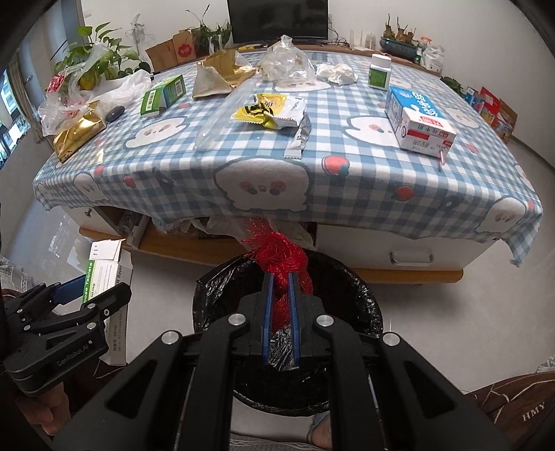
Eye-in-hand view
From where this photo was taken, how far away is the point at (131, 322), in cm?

54.1

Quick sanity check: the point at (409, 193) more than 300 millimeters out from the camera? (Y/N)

N

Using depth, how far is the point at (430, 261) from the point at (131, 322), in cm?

88.2

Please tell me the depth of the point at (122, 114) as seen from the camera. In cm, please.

36.5

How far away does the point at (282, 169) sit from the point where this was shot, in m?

0.202

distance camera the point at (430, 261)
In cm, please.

35.7

